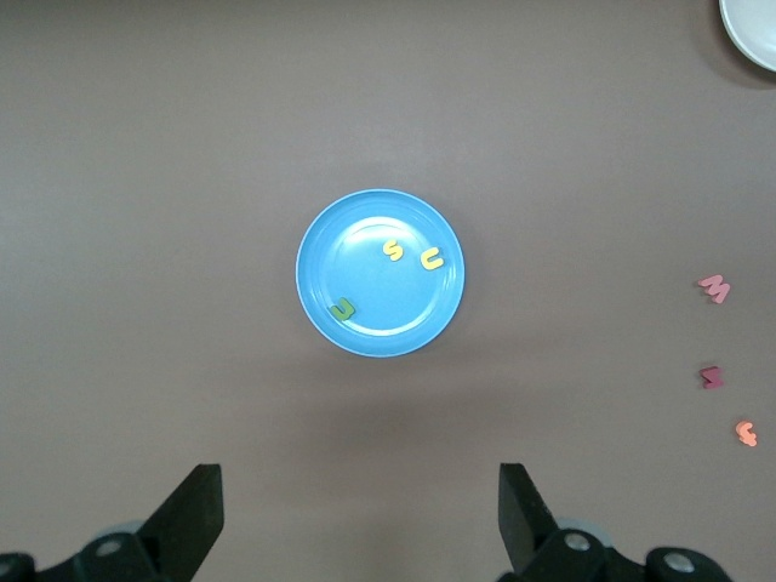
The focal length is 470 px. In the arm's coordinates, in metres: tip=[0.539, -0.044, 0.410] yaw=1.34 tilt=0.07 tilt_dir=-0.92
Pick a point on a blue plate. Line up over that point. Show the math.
Blue plate: pixel (381, 255)
Where the gripper would land: (398, 299)
Offset right in the picture ≈ -0.020 m
Offset up in the picture ≈ 0.054 m
Picture right, in the arm's axes = (cos(yaw), sin(yaw)) = (cos(1.34), sin(1.34)) = (0.229, 0.973)
Picture up, in the arm's axes = (-sin(yaw), cos(yaw)) = (-0.973, 0.229)
Move = offset right × picture right + offset up × picture up = -0.020 × (0.229, 0.973) + 0.054 × (-0.973, 0.229) = (-0.057, -0.007) m
New position = tip + move = (0.539, -0.044) + (-0.057, -0.007) = (0.482, -0.051) m
Length of the move = √((-0.057)² + (-0.007)²) = 0.057 m
Lined up to begin with (within 0.02 m)? 0.057 ≥ 0.02, so no
